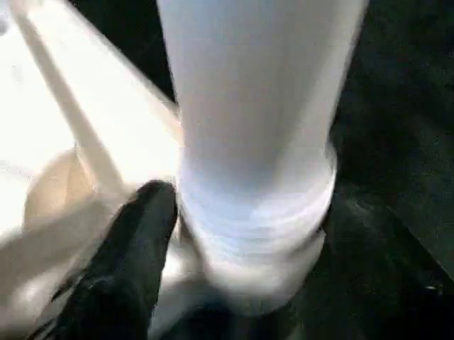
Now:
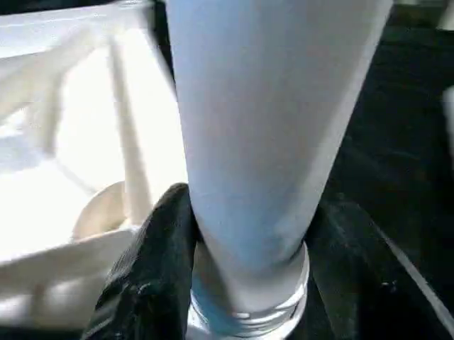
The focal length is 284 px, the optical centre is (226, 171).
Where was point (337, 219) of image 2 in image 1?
on the gripper
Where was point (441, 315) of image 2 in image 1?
on the gripper
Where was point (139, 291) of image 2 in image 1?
on the gripper
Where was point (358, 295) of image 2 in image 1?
on the gripper
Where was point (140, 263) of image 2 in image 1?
on the gripper
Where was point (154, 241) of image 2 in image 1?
on the gripper
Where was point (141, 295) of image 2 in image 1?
on the gripper
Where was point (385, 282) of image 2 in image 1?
on the gripper
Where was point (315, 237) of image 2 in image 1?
on the gripper
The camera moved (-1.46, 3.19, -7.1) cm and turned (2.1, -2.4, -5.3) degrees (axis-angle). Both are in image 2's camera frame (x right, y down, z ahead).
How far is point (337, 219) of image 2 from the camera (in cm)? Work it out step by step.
Match in image 1: it moves with the camera, so can't triangulate
Estimated depth: about 7.0 cm
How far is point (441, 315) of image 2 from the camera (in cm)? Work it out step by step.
Match in image 1: it moves with the camera, so can't triangulate
Estimated depth: about 4.9 cm
